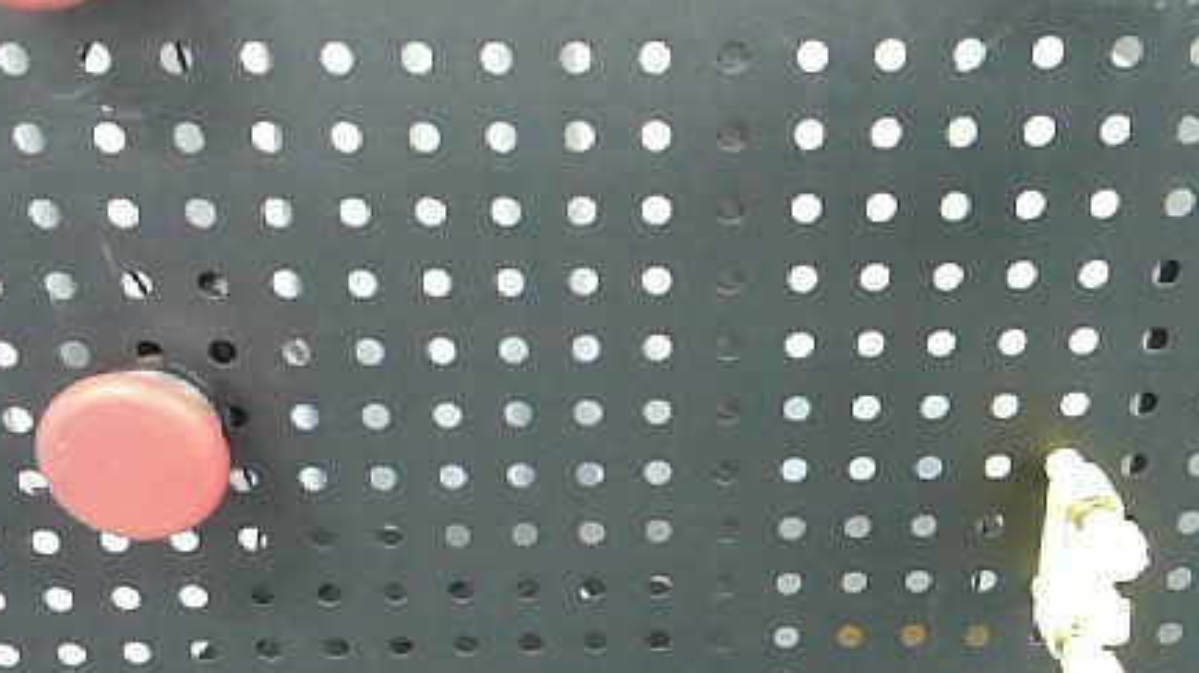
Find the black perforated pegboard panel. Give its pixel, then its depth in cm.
(411, 491), 31.5 cm
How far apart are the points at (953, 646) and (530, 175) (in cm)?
15.5
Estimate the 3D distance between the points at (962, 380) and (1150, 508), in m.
0.060
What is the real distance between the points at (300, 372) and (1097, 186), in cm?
17.6
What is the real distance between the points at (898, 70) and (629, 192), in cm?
6.0
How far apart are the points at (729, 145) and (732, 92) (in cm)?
1.1
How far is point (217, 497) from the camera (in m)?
0.288
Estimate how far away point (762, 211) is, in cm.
28.8
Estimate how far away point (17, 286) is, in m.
0.292
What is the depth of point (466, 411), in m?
0.306
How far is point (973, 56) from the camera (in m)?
0.275
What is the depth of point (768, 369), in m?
0.305
